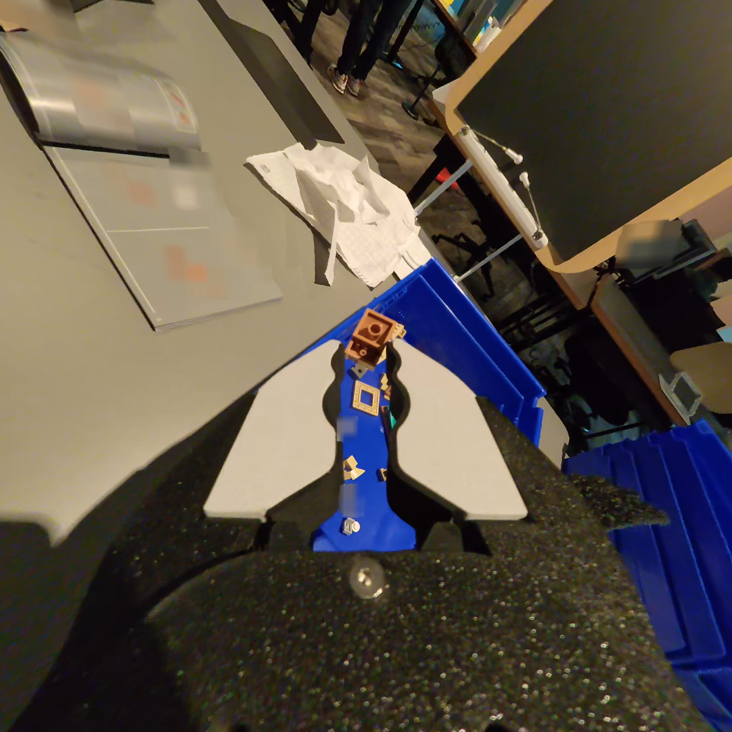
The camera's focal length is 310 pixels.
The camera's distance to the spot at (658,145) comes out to fourteen inches.
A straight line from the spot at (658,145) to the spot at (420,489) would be twenty-one inches long.
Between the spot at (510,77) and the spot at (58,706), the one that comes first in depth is the spot at (58,706).
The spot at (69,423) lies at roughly eight inches from the camera.
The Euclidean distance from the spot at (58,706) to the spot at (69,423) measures eight inches.
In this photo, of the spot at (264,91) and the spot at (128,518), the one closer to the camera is the spot at (128,518).
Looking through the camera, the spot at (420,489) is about three inches away.
